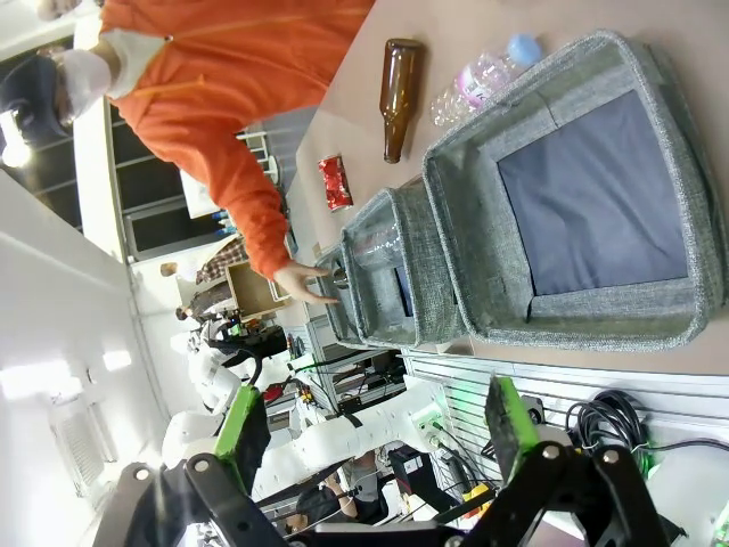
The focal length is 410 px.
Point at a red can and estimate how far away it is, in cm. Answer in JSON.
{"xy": [330, 165], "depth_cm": 89.8}
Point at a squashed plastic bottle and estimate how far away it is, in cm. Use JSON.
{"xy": [490, 73], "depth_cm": 36.1}
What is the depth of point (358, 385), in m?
2.688
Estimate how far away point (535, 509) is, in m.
0.078
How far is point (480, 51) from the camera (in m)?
0.421
